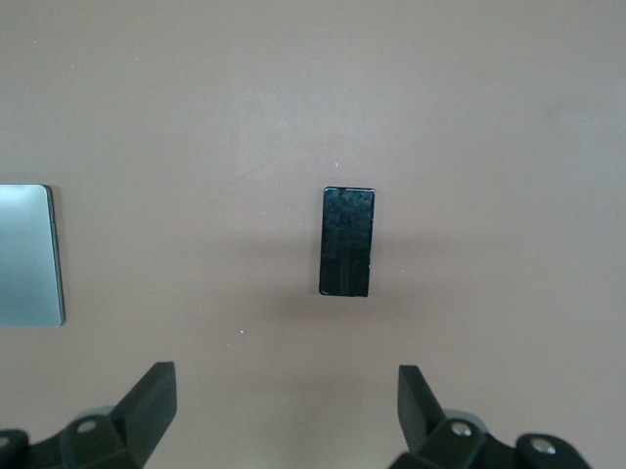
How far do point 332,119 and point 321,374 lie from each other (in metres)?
0.38

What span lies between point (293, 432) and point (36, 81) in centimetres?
63.8

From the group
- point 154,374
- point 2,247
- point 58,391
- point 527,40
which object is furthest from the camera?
point 58,391

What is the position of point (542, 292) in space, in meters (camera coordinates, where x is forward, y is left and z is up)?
(0.557, -0.337, -0.084)

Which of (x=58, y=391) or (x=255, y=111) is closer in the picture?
(x=255, y=111)

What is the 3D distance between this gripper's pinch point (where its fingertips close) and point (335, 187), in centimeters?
39.4

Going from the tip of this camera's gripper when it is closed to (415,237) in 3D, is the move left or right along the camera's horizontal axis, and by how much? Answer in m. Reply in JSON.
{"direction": "right", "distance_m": 0.155}

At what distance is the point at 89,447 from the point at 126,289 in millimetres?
517

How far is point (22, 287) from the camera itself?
1.829 ft

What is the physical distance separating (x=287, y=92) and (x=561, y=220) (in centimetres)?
43.1

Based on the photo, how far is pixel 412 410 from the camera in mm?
126

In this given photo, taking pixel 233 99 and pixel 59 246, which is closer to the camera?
pixel 233 99

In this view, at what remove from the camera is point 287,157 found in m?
0.53

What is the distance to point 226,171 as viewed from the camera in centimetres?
53.5

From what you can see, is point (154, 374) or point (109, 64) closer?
point (154, 374)

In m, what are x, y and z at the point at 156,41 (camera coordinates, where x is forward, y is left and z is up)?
(0.509, 0.216, 0.264)

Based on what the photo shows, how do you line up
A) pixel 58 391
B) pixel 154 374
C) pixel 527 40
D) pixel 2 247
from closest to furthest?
pixel 154 374 → pixel 527 40 → pixel 2 247 → pixel 58 391

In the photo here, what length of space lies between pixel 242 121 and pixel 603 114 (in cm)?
50.0

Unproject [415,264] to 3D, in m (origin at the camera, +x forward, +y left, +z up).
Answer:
(0.554, -0.146, -0.041)

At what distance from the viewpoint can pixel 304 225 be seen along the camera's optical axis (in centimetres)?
54.7

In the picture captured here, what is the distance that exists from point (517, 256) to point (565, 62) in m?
0.27

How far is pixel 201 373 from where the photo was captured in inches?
22.98

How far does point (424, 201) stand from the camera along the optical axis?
539 millimetres

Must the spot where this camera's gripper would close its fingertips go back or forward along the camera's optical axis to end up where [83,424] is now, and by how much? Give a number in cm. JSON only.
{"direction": "back", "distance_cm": 5.6}

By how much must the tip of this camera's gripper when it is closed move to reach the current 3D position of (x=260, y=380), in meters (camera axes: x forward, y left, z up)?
(0.421, 0.074, -0.164)

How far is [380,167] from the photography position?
0.53 metres

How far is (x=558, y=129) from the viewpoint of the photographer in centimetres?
52.1
